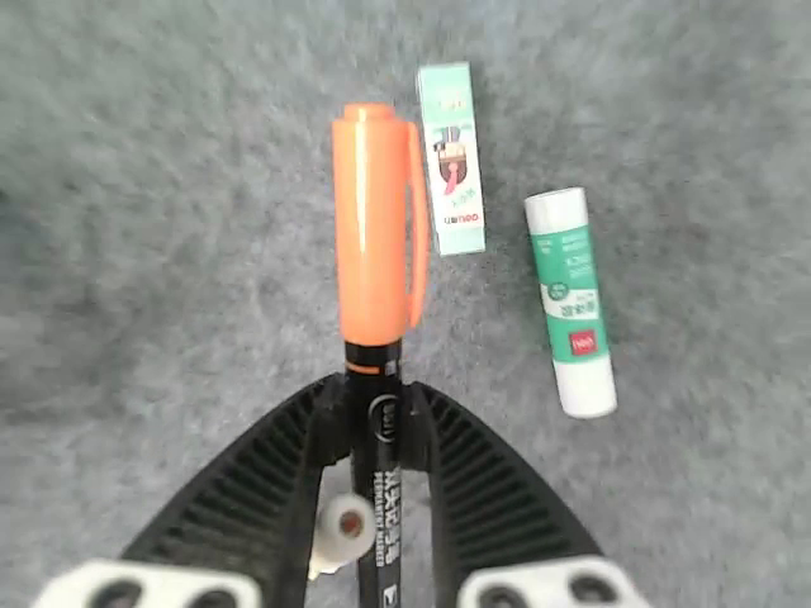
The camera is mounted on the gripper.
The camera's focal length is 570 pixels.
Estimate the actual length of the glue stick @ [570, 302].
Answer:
82mm.
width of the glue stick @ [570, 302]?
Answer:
19mm.
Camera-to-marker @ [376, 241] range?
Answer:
112mm.
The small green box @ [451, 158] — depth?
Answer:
186mm.
